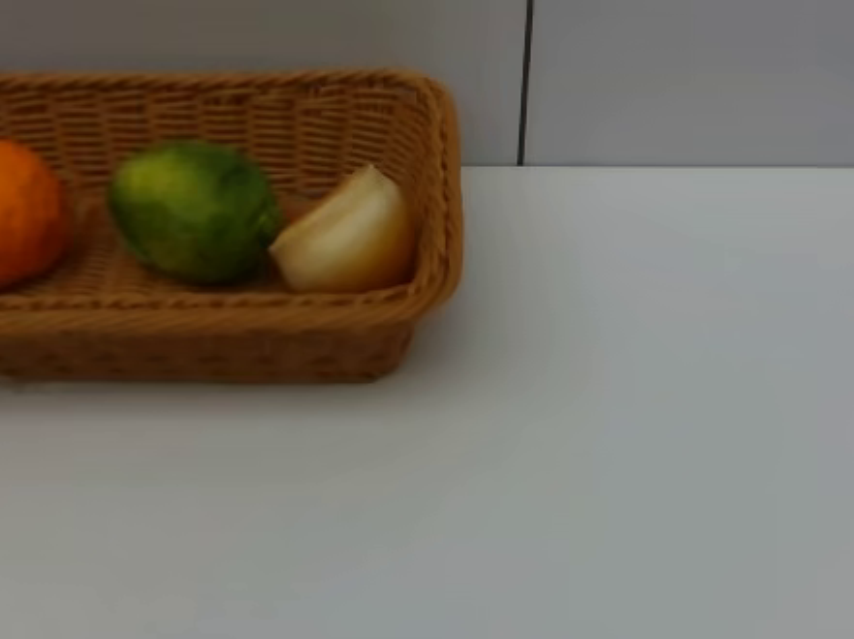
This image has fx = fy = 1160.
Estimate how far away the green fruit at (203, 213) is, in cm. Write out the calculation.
True span ≈ 7.7 cm
Endpoints: (113, 213), (279, 213)
Apparent span = 279 − 113 = 166 px
Distance = focal length × true span ÷ apparent span = 1160 × 7.7 ÷ 166 = 53.8 cm
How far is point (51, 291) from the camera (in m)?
0.575
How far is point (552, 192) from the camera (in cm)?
66.8
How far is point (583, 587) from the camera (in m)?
0.464
